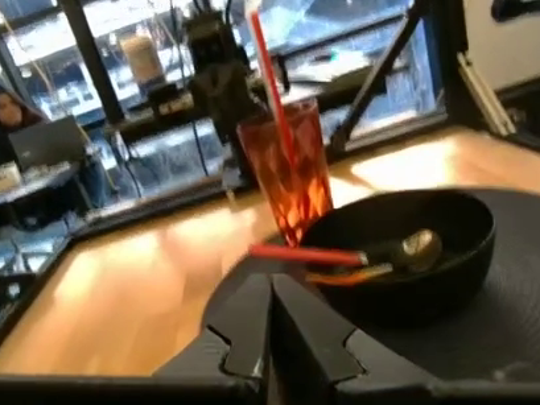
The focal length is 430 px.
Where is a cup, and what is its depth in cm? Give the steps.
Position in the image: (295, 185)
Edge pixels: (261, 186), (325, 162)
Span in pixels = √((325 - 261)² + (186 - 162)²) = 68 px
Real span ≈ 7.4 cm
Distance from the camera = focal length · real span / span in pixels = 430 · 7.4 / 68 = 46.8 cm
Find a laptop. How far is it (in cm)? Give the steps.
Position in the image: (48, 143)
Edge pixels: (16, 154), (81, 137)
Span in pixels = √((81 - 16)² + (154 - 137)²) = 67 px
Real span ≈ 34.8 cm
Distance from the camera = focal length · real span / span in pixels = 430 · 34.8 / 67 = 223.3 cm
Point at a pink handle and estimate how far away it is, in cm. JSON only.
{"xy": [314, 255], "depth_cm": 36.6}
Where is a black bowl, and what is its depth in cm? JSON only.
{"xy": [403, 300], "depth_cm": 31.7}
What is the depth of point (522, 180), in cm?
49.1
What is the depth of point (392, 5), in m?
3.088
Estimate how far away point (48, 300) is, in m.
0.618
